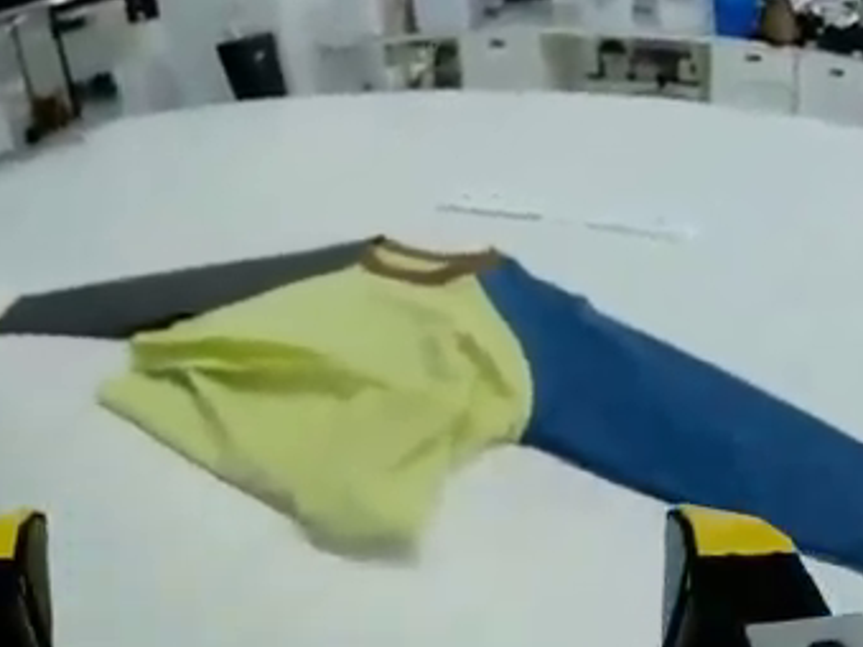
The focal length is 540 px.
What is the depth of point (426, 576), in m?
0.241
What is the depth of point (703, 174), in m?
0.589
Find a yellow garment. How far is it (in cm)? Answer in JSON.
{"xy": [332, 393], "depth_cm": 37.3}
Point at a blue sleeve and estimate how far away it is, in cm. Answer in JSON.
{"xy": [632, 408], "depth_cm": 30.3}
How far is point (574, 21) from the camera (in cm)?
211.7
